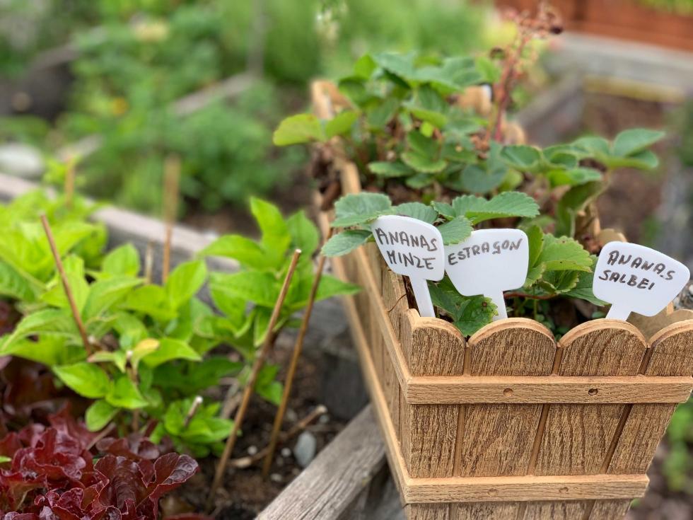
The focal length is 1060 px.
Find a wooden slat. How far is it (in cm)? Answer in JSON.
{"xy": [525, 487], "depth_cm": 82.3}
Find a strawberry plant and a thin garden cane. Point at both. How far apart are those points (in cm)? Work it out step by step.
Strawberry plant: pixel (460, 139), depth ≈ 97.3 cm
Thin garden cane: pixel (252, 383), depth ≈ 97.3 cm
Gap in the image plane ≈ 29.5 cm
Depth gap = 97.3 - 97.3 = 0.0 cm
Straight-line distance = sqrt(gap in the image plane^2 + depth gap^2) = sqrt(29.5^2 + 0.0^2) = 29.5 cm
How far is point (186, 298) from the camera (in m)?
1.00
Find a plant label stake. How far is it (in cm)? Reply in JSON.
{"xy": [411, 254], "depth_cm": 76.5}
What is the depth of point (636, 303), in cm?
77.8
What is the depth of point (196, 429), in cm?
95.0
